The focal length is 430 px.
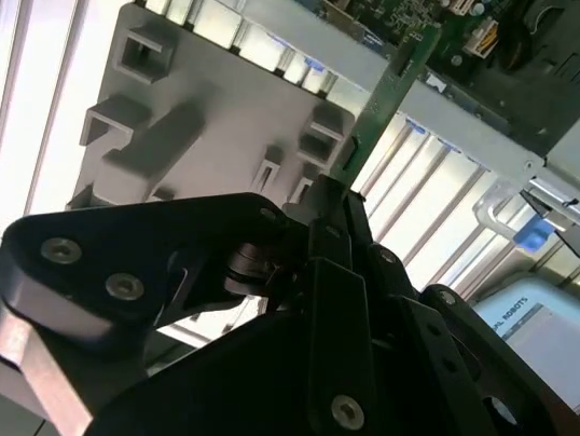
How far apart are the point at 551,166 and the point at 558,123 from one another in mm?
22

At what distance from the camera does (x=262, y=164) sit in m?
0.368

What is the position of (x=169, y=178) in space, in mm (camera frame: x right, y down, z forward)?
(-110, -36, 398)

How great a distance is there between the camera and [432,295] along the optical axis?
0.122 m

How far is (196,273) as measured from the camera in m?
0.103

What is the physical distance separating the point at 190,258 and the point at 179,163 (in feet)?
1.017

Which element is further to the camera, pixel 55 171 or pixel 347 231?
pixel 55 171

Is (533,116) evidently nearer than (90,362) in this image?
No

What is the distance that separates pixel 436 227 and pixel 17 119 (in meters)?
0.399

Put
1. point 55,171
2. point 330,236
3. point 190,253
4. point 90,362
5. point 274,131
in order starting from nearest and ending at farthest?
point 90,362 → point 190,253 → point 330,236 → point 274,131 → point 55,171

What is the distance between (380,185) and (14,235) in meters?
0.349

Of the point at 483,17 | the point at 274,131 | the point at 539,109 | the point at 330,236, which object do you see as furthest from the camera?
the point at 274,131

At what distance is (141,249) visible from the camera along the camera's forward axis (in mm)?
84

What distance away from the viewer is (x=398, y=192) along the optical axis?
39.8cm

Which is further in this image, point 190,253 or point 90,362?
point 190,253

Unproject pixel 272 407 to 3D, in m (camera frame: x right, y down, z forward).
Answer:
(-0.003, 0.030, 0.068)

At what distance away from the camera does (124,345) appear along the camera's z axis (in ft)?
0.235

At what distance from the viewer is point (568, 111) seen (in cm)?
20.4

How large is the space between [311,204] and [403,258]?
30.5cm

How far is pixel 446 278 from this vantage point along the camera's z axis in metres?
0.439

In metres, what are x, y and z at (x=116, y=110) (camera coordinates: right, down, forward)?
(-0.138, -0.085, 0.347)

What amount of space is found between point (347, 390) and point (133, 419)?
0.106 ft

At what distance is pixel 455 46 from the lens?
317 millimetres
